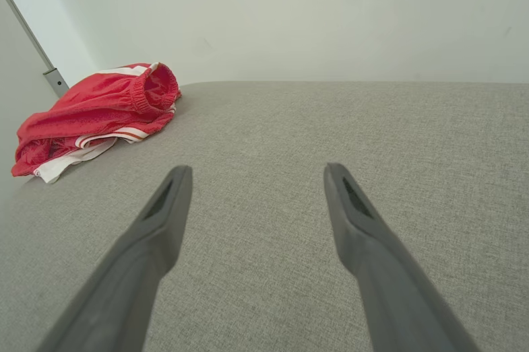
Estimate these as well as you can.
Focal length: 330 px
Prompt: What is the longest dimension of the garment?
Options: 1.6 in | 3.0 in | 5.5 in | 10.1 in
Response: 10.1 in

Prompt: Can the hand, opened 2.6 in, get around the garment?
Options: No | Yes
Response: No

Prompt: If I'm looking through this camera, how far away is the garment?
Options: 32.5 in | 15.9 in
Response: 15.9 in

